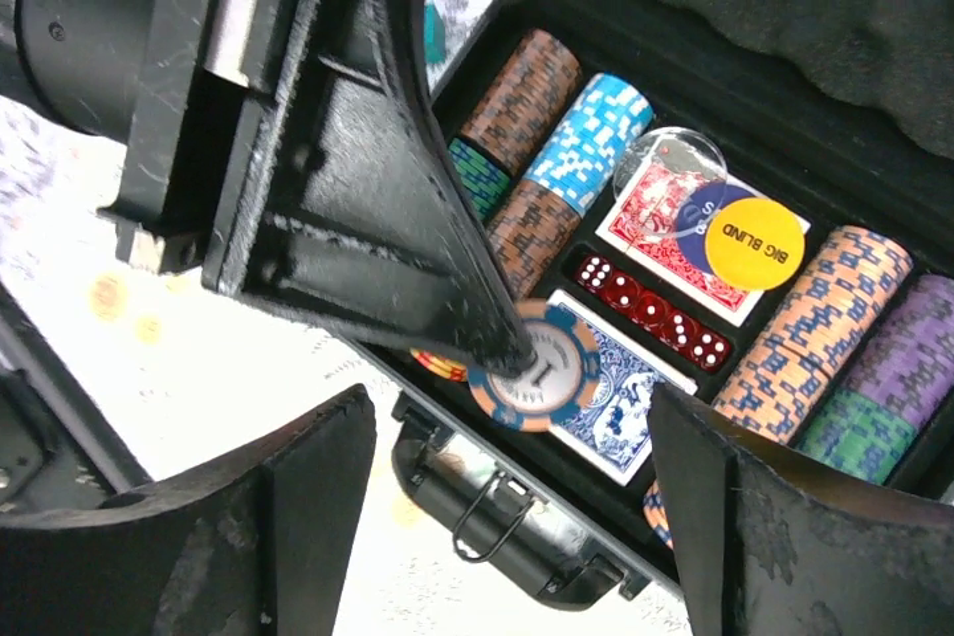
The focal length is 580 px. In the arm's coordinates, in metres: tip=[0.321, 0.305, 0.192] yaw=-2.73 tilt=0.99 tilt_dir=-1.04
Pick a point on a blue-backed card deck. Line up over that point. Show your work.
Blue-backed card deck: pixel (604, 433)
Spot straight below the gripper: (524, 393)
Error right in the picture ~ 0.019 m
Error up in the picture ~ -0.024 m
Picture right, in the arm's axes = (cos(yaw), sin(yaw)) = (cos(-2.73), sin(-2.73)) = (-0.916, -0.400)
Picture up, in the arm's axes = (-sin(yaw), cos(yaw)) = (0.400, -0.916)
Move = error right * picture right + error up * picture up = 0.019 * (-0.916, -0.400) + (-0.024) * (0.400, -0.916) = (-0.027, 0.014) m
New position = tip + move = (0.321, 0.305) + (-0.027, 0.014) = (0.294, 0.319) m
Distance to move = sqrt((-0.027)**2 + 0.014**2) = 0.030 m
Lined up before the move (within 0.02 m)? 0.030 >= 0.02, so no
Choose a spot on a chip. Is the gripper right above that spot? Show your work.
Chip: pixel (534, 400)
Spot straight below the gripper: (524, 393)
Error right in the picture ~ 0.002 m
Error up in the picture ~ -0.002 m
Picture right, in the arm's axes = (cos(yaw), sin(yaw)) = (cos(-2.73), sin(-2.73)) = (-0.916, -0.400)
Picture up, in the arm's axes = (-sin(yaw), cos(yaw)) = (0.400, -0.916)
Move = error right * picture right + error up * picture up = 0.002 * (-0.916, -0.400) + (-0.002) * (0.400, -0.916) = (-0.003, 0.001) m
New position = tip + move = (0.321, 0.305) + (-0.003, 0.001) = (0.318, 0.306) m
Distance to move = sqrt((-0.003)**2 + 0.001**2) = 0.003 m
Lined up (within 0.02 m)? 0.003 < 0.02, so yes
